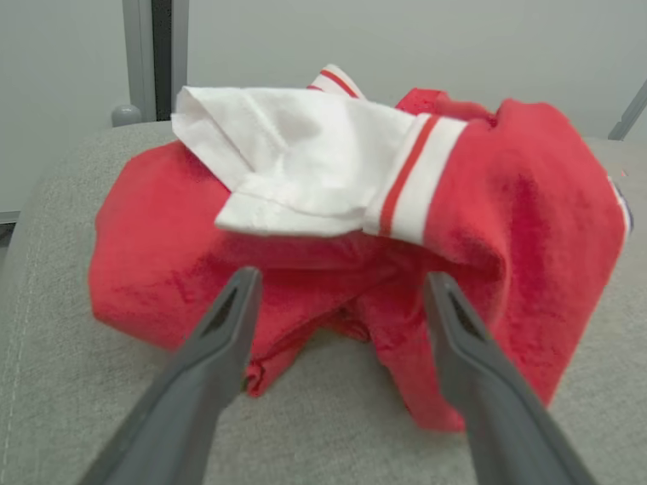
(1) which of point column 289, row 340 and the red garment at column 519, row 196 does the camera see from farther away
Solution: point column 289, row 340
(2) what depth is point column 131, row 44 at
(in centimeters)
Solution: 54.7 cm
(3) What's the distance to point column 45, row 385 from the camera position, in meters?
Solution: 0.167 m
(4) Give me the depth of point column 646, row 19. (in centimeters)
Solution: 82.6 cm
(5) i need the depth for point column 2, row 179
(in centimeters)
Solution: 58.2 cm
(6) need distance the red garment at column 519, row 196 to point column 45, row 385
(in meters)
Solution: 0.188 m
